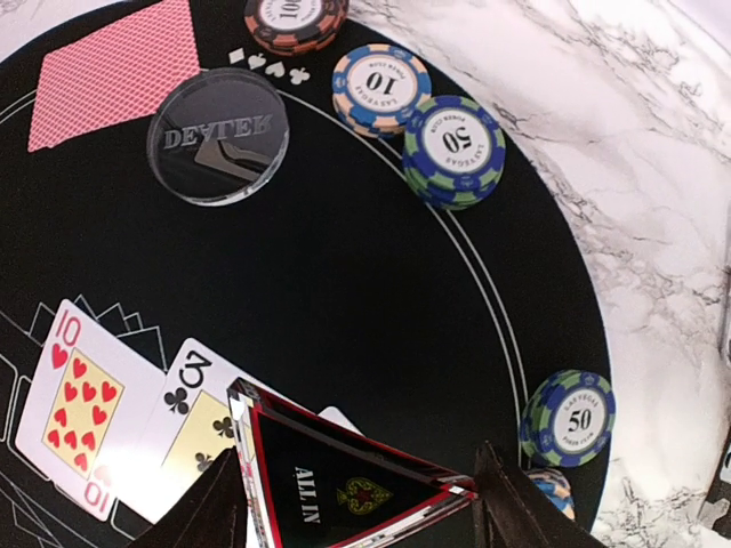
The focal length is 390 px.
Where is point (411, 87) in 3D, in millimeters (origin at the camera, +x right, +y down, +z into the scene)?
(22, -74, 145)

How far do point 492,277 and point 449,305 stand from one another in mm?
22

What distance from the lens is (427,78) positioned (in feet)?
0.478

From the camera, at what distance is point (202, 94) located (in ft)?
0.483

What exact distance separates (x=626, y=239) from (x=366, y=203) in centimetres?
13.0

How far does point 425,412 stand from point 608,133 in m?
0.166

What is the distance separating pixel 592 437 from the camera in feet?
0.433

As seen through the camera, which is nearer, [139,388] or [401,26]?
[139,388]

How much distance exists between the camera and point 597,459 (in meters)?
0.148

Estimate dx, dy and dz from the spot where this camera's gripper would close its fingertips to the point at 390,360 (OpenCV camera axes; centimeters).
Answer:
(1.2, -1.8, 5.5)

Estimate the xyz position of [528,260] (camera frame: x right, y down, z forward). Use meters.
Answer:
(0.072, -0.004, 0.155)

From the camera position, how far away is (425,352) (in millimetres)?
149

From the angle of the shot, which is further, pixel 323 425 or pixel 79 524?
pixel 79 524

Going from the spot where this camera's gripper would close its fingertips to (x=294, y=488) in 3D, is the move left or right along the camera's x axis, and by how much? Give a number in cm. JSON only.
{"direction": "left", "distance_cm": 1.7}

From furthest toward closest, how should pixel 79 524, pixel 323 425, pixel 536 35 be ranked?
1. pixel 536 35
2. pixel 79 524
3. pixel 323 425

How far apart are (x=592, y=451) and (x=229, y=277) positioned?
16.5 cm

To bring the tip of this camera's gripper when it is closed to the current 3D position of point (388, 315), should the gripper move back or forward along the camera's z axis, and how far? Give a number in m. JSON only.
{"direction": "forward", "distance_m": 0.056}

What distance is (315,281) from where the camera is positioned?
0.150 m

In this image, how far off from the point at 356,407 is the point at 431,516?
0.205 feet

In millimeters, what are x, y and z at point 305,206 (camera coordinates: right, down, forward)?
(-20, -26, 152)

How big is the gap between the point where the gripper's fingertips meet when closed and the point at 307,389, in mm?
56

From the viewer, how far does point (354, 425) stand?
14.5 centimetres

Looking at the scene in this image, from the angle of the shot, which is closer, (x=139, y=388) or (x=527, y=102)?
(x=139, y=388)

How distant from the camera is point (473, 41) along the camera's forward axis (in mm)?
167

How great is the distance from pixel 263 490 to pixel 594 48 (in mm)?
259

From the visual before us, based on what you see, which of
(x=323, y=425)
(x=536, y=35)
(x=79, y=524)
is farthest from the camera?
(x=536, y=35)

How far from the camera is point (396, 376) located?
0.485 feet
